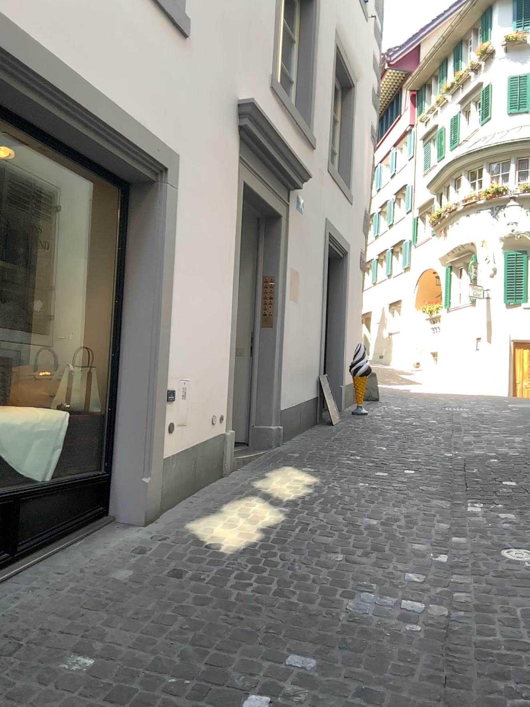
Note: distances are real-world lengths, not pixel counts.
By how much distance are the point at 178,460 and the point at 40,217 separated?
187 cm

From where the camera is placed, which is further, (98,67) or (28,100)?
(98,67)

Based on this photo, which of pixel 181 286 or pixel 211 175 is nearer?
pixel 181 286

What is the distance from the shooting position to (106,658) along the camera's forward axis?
2.32 metres

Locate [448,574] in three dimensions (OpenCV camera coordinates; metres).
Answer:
(0.90, 1.09, 3.17)

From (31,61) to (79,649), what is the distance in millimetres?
2399

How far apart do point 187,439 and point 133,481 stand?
0.64 meters

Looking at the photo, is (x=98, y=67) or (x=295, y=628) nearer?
(x=295, y=628)

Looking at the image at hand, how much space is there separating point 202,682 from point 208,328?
8.89 feet

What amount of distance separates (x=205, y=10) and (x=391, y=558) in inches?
149

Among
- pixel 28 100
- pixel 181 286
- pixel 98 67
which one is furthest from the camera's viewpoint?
pixel 181 286

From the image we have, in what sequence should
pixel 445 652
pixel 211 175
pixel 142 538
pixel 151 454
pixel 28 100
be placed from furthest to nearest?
pixel 211 175 > pixel 151 454 > pixel 142 538 > pixel 28 100 > pixel 445 652

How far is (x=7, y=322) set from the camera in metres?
4.30

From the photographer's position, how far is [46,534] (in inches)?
131

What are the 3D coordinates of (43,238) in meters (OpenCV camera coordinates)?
(-1.48, -0.77, 4.26)

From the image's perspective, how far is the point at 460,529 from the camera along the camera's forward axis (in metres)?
3.83

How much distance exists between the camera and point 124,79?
345cm

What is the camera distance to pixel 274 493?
4503 millimetres

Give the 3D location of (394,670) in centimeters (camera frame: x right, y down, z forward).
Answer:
(47, 114, 233)

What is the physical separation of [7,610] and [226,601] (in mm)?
904

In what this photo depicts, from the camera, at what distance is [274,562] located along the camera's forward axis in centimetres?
325

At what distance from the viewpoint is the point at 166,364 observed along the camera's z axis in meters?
3.95

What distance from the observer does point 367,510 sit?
4142 millimetres
